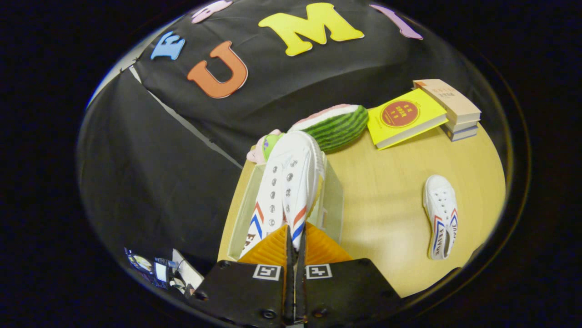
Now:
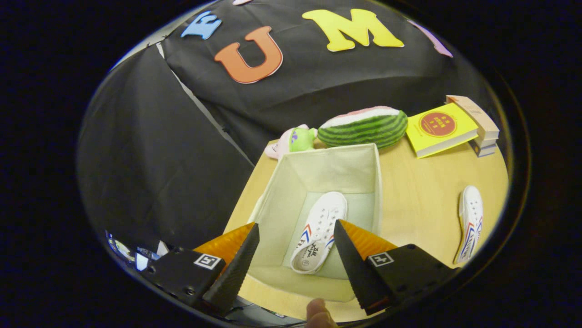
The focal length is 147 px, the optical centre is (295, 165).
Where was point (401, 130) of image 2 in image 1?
[359, 126]
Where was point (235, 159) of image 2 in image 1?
[225, 165]
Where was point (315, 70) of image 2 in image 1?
[279, 77]
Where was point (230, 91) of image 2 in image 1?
[208, 107]
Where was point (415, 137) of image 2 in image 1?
[375, 130]
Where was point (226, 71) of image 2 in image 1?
[200, 89]
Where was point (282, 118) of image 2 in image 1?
[259, 124]
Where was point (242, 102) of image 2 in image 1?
[220, 114]
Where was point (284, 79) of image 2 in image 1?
[253, 89]
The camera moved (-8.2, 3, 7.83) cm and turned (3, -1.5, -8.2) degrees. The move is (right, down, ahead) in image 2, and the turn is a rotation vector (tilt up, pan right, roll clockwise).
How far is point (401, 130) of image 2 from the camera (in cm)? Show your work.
Match in image 1: (359, 126)
Lens distortion: too large to triangulate
Depth by eye ≈ 33.4 cm
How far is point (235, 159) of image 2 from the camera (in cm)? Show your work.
Match in image 1: (225, 165)
Lens distortion: small
Without the rotation = (225, 165) rotated by (-3, 1.5, 8.2) degrees = (230, 163)
Shift in x = 230 − 235 = -5 px, too small to triangulate
Depth by eye ≈ 93.7 cm
